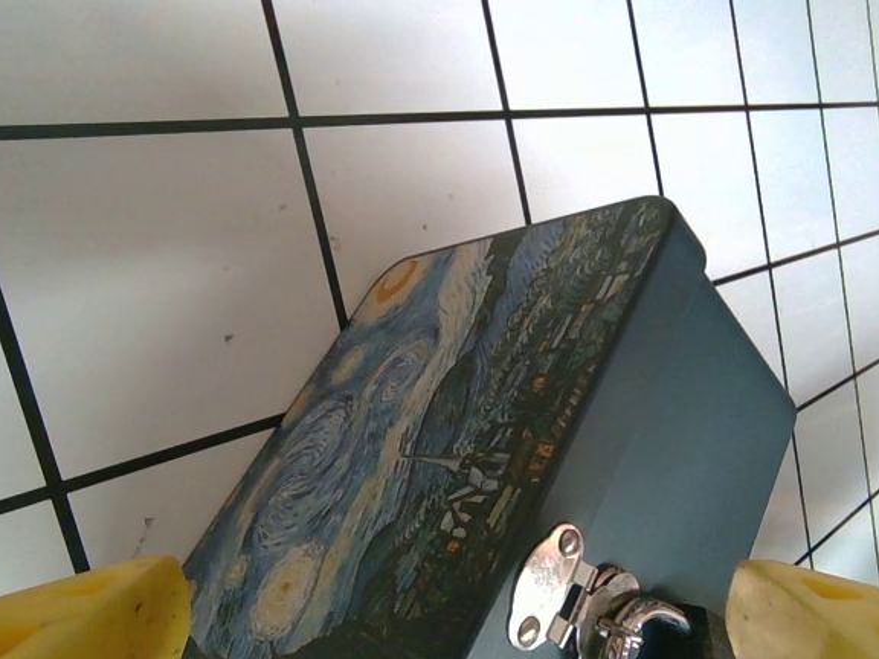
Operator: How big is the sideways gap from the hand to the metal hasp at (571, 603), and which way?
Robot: 0.021 m to the right
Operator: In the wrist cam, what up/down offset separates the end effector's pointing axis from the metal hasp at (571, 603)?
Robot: 0.017 m down
